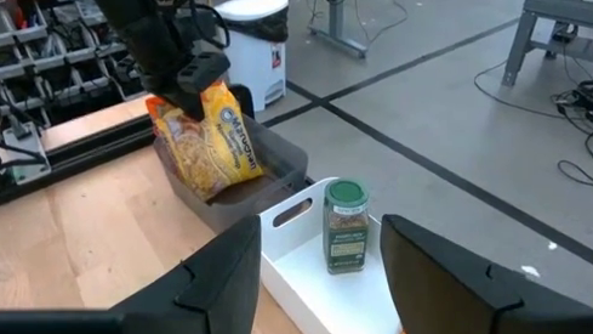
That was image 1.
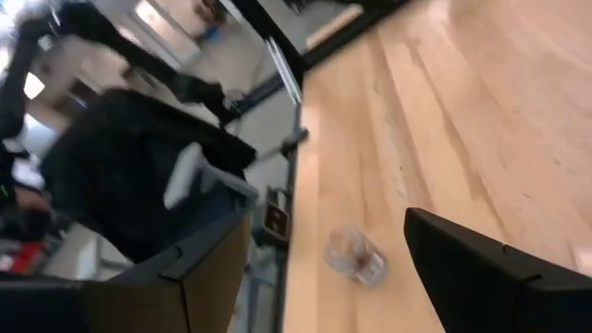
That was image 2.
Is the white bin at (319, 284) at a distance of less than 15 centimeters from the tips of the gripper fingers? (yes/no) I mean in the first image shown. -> no
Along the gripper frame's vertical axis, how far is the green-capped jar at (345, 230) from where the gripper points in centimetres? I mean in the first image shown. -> down: 15.0 centimeters
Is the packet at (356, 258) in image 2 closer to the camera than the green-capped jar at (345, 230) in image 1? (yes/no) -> yes
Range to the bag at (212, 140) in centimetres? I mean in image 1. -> 53.1 centimeters
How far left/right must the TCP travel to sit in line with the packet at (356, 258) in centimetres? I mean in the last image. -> right: 4.4 centimeters
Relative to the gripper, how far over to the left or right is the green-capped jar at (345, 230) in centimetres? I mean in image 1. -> right: 5.3 centimeters
